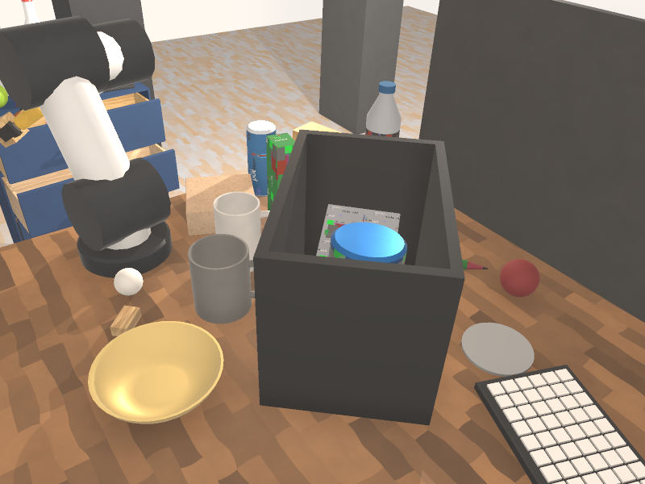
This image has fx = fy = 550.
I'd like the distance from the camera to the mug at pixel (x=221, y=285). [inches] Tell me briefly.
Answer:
About 28.4 inches from the camera.
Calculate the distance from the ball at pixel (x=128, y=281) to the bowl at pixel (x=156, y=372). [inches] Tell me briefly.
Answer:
Somewhere around 6.2 inches.
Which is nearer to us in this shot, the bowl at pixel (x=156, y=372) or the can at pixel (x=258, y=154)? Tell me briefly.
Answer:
Should be the bowl.
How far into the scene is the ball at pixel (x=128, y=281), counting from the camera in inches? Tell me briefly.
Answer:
Roughly 30.6 inches.
